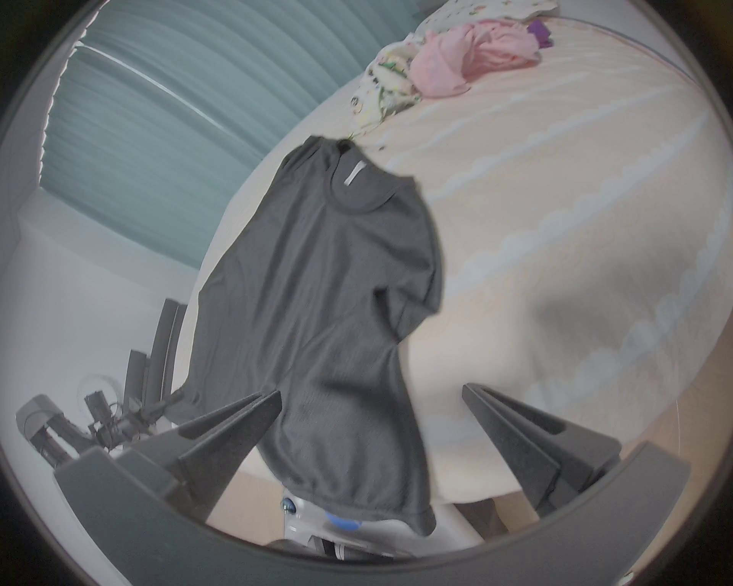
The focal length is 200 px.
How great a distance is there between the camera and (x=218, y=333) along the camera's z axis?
0.296 metres

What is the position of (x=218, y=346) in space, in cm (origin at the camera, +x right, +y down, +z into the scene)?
(-24.7, 9.0, 27.7)

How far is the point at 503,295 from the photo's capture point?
0.092 metres

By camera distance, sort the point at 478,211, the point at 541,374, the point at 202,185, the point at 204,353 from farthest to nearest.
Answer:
the point at 202,185, the point at 204,353, the point at 478,211, the point at 541,374

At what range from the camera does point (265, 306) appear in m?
0.219

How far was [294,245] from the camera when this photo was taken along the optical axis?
0.759ft

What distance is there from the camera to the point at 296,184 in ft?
1.061

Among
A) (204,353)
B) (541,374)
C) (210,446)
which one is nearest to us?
(210,446)

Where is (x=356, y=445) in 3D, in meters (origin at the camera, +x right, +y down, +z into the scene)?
(-0.006, 0.091, 0.101)

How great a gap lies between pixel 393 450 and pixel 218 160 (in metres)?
2.052

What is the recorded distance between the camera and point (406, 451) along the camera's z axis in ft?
0.289

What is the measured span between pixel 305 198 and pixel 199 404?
0.422 meters

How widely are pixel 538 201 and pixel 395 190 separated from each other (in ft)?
0.374

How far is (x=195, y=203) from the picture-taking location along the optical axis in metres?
1.436

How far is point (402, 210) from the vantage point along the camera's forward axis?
0.150m

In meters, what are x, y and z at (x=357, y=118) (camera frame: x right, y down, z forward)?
(-0.014, -0.287, 0.260)

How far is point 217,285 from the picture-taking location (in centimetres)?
40.4

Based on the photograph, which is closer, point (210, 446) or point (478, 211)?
point (210, 446)

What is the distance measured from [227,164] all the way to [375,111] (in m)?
1.765

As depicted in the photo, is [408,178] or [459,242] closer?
[459,242]

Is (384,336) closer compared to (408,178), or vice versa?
(384,336)

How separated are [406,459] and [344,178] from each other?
274mm

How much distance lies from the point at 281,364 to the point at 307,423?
2.58 inches
